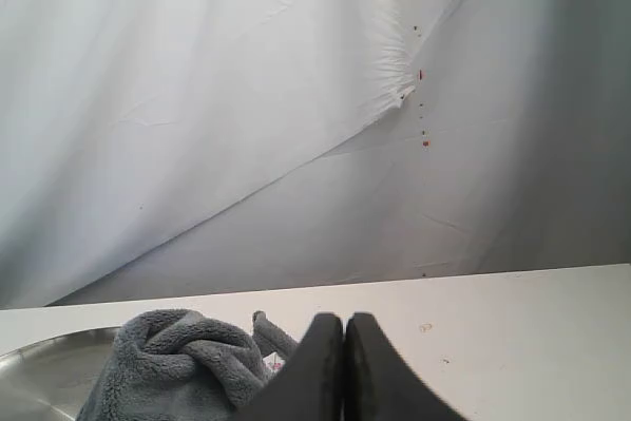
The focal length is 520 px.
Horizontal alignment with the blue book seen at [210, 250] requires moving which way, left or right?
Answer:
can't see any blue book
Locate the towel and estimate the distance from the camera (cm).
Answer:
[158, 390], 33 cm
